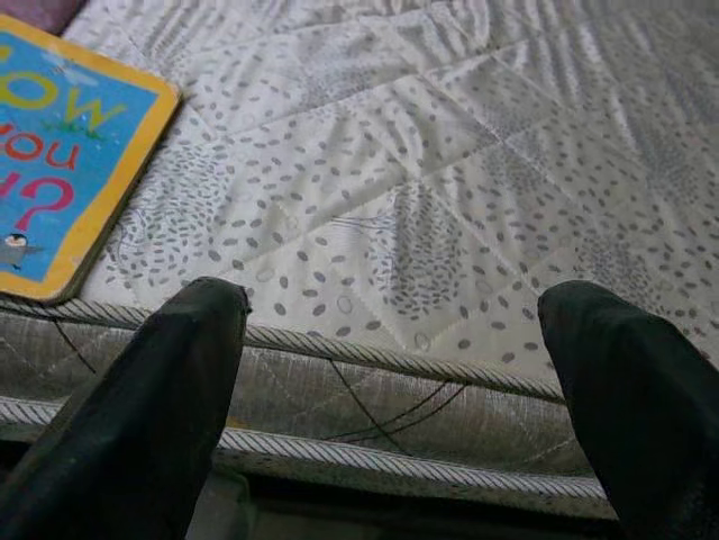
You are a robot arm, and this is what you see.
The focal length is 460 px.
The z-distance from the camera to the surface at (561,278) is 30.9 cm.
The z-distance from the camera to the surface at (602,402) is 7.9 cm.
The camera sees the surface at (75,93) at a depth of 29.4 cm.
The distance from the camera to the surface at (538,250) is 31.9 cm.
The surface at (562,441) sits 26.5 cm from the camera.
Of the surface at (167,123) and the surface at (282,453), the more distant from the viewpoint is the surface at (167,123).
